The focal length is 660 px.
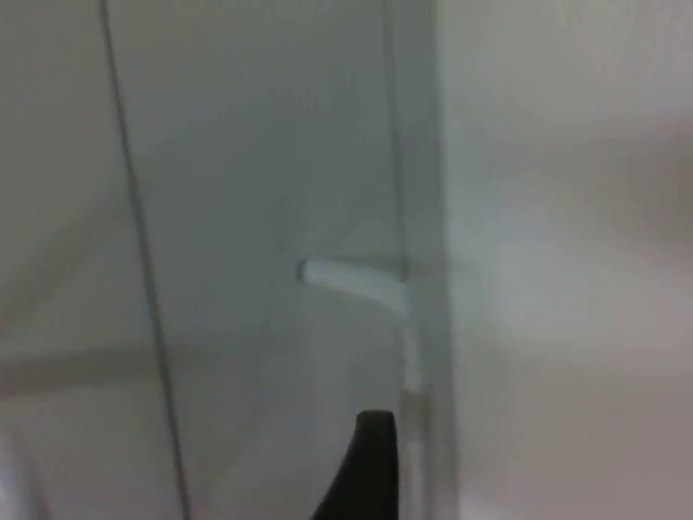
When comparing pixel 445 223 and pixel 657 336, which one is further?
pixel 445 223

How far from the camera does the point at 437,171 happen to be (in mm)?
180

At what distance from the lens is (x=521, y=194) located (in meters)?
0.171

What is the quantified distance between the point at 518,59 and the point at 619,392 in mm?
85

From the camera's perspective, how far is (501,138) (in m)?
0.171

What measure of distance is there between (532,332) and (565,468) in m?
0.038

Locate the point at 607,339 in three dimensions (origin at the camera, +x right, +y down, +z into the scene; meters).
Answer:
(0.063, 0.016, 0.163)

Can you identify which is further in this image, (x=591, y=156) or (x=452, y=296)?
(x=452, y=296)

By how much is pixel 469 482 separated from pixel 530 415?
30mm

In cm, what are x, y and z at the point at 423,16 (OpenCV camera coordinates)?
(1.9, -6.8, 17.7)

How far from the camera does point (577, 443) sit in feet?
0.574

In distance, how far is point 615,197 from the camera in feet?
0.509

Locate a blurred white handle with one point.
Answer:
(352, 282)

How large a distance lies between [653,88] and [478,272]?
0.208 feet

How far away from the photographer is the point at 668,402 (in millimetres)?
157

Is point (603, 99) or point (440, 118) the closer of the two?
point (603, 99)

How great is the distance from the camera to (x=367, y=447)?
3.97 inches

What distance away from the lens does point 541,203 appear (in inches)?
6.59
